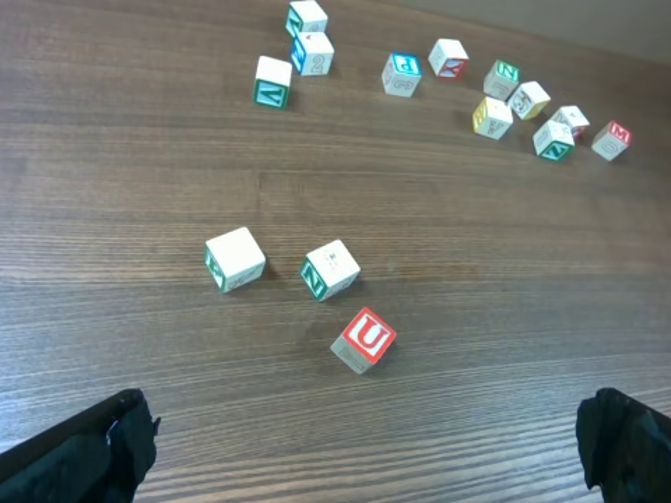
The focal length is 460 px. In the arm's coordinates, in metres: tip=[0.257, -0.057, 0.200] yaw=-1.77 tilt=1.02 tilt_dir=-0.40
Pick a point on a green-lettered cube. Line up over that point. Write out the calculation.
Green-lettered cube: pixel (330, 267)
Spot straight below the gripper: (257, 480)
Error right in the picture ≈ 0.030 m
Error up in the picture ≈ 0.135 m
Picture right, in the arm's axes = (cos(yaw), sin(yaw)) = (cos(-1.77), sin(-1.77)) = (-0.198, -0.980)
Picture up, in the arm's axes = (-sin(yaw), cos(yaw)) = (0.980, -0.198)
Move = error right * picture right + error up * picture up = 0.030 * (-0.198, -0.980) + 0.135 * (0.980, -0.198) = (0.126, -0.056) m
Goal = tip + move = (0.257, -0.057) + (0.126, -0.056) = (0.383, -0.113) m
Distance to move = sqrt(0.126^2 + (-0.056)^2) = 0.138 m
Lined up before moving (within 0.02 m)? 0.138 >= 0.02, so no
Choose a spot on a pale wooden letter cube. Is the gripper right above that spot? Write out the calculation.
Pale wooden letter cube: pixel (491, 119)
Spot straight below the gripper: (257, 480)
Error right in the picture ≈ 0.194 m
Error up in the picture ≈ 0.348 m
Picture right, in the arm's axes = (cos(yaw), sin(yaw)) = (cos(-1.77), sin(-1.77)) = (-0.198, -0.980)
Picture up, in the arm's axes = (-sin(yaw), cos(yaw)) = (0.980, -0.198)
Move = error right * picture right + error up * picture up = 0.194 * (-0.198, -0.980) + 0.348 * (0.980, -0.198) = (0.303, -0.259) m
Goal = tip + move = (0.257, -0.057) + (0.303, -0.259) = (0.560, -0.316) m
Distance to move = sqrt(0.303^2 + (-0.259)^2) = 0.399 m
Lined up (within 0.02 m)? 0.399 >= 0.02, so no
